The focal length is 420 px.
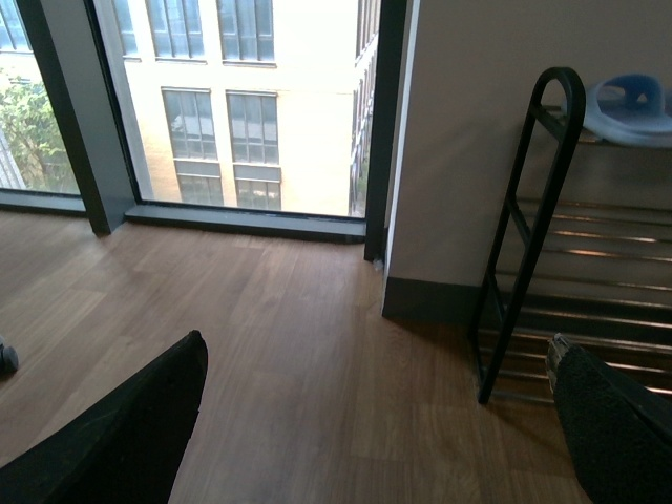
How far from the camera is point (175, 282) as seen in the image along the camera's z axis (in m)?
0.973

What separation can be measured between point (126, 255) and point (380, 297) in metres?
0.662

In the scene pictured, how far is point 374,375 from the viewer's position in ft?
2.405

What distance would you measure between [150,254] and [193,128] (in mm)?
381

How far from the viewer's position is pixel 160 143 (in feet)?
4.025

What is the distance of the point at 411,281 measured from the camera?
827 millimetres

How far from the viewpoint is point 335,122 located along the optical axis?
109.8cm

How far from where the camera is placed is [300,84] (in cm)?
106.0

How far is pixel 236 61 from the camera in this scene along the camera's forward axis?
105.9 cm

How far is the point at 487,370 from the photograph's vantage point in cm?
66.7

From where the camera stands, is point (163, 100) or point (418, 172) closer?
point (418, 172)

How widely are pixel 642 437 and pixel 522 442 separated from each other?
654 millimetres

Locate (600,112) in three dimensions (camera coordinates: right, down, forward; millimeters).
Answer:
(299, -163, 468)

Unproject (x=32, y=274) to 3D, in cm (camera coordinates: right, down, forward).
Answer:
(-73.0, 4.1, 99.9)

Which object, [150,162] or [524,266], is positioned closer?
[524,266]

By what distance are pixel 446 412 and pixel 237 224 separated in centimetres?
77.7

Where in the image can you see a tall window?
(242, 104)

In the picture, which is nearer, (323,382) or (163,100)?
(323,382)
